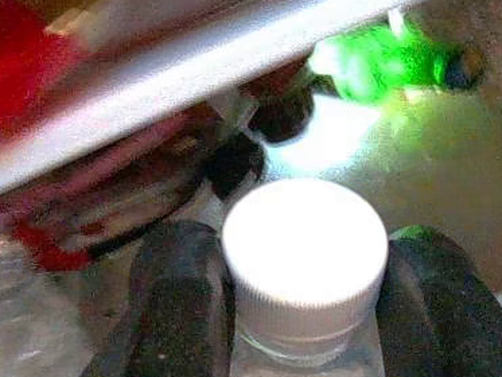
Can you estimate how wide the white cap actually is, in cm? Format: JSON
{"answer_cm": 2.5}

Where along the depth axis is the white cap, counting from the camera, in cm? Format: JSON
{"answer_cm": 9.3}

